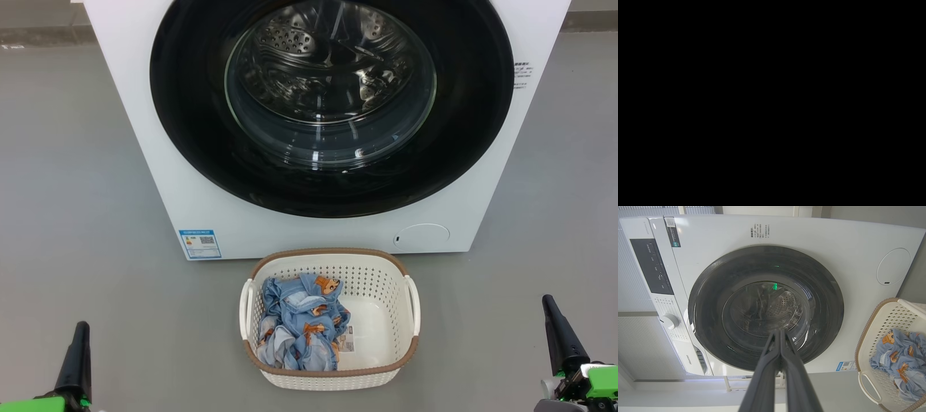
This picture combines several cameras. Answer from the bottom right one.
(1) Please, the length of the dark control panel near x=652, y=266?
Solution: Roughly 144 millimetres.
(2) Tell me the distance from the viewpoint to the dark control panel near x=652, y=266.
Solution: The depth is 355 millimetres.
